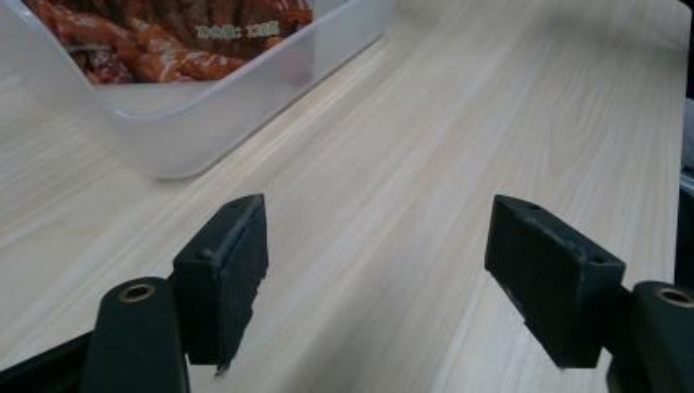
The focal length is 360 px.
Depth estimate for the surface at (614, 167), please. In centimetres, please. around 22.3 cm
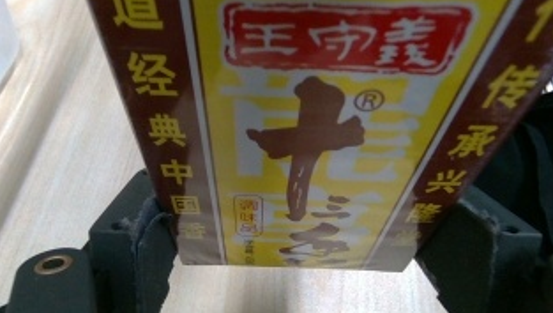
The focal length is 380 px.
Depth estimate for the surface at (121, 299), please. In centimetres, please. around 6.8 cm
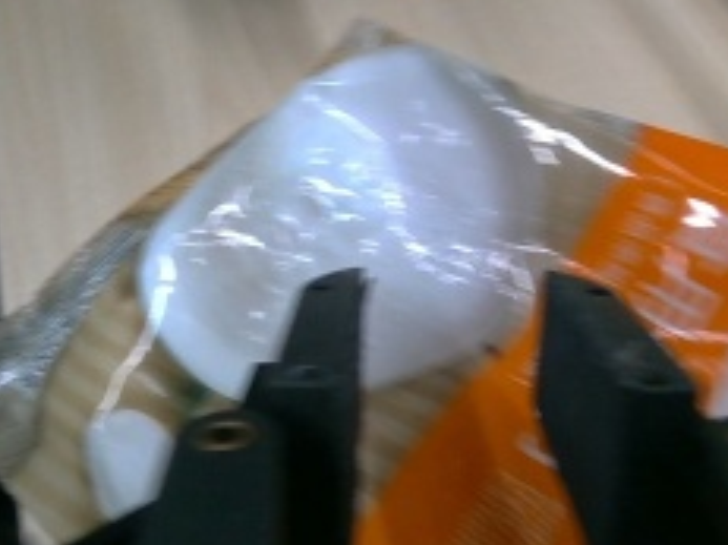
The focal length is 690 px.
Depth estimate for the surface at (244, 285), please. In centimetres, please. around 14.9 cm
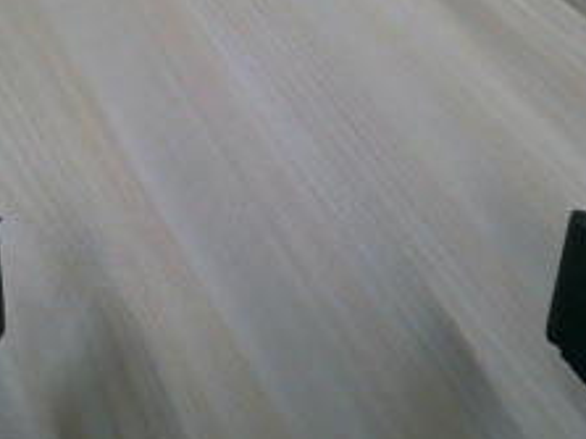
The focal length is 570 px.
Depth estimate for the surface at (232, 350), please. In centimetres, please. around 11.4 cm
